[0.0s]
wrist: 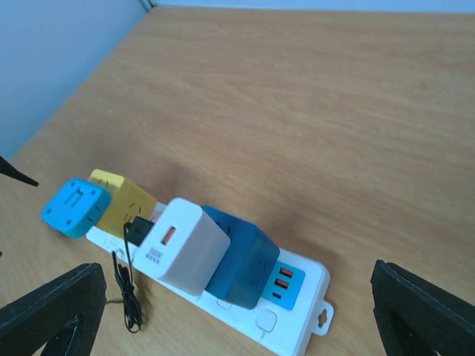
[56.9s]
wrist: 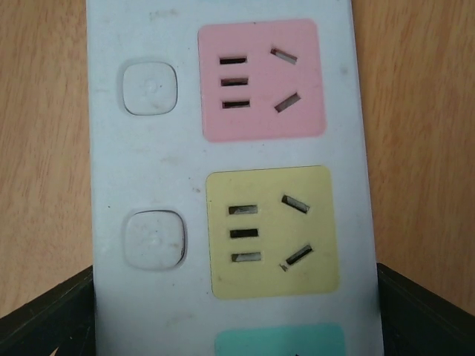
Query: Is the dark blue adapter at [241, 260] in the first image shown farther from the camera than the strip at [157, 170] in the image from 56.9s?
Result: yes
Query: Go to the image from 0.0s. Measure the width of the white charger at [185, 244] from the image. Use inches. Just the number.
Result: 2
